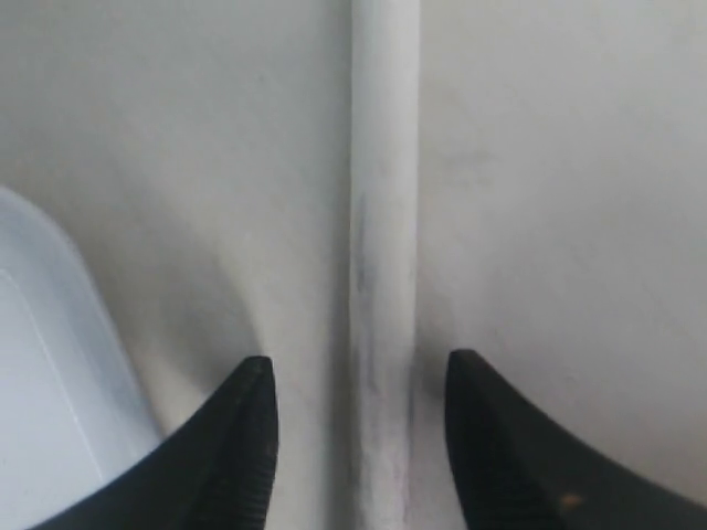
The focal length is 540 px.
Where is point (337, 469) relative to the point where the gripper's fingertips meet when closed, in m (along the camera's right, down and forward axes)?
(-0.005, 0.021, 0.012)

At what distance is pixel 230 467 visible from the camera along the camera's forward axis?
0.249 ft

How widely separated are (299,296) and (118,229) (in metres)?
0.044

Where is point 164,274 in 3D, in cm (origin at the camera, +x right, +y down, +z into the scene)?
(-4.4, 0.7, 12.7)

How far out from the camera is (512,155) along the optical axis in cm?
13.0

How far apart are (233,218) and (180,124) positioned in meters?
0.024

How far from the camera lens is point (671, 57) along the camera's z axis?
0.132 meters

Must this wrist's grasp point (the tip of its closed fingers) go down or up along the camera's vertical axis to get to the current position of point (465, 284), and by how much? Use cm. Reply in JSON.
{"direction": "up", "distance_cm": 2.4}

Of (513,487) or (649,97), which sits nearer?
(513,487)

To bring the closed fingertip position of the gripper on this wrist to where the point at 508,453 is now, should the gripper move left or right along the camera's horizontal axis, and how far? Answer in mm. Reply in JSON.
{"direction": "right", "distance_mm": 21}

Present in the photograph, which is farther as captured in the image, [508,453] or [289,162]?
[289,162]

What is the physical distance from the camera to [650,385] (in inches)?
5.32

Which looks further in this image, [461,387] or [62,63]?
[62,63]

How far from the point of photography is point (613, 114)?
0.431 ft

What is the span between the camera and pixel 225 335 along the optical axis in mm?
128

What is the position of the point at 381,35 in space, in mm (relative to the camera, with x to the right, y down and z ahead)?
(7, -47, 124)

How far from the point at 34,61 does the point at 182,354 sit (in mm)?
74

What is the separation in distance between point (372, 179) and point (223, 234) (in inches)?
1.46

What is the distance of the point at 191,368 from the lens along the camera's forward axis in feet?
0.420

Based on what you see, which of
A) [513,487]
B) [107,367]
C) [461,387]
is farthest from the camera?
[107,367]

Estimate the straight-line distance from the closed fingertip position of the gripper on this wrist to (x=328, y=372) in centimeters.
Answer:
1.3

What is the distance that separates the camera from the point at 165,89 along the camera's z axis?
125 millimetres

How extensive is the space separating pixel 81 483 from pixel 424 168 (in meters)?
0.107

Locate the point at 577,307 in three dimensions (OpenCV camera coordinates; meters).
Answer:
(0.055, 0.016, 0.133)

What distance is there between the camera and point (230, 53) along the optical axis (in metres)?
0.125

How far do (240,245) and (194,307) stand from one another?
1.8 centimetres

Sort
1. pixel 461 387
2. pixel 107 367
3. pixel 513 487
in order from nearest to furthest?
pixel 513 487 → pixel 461 387 → pixel 107 367
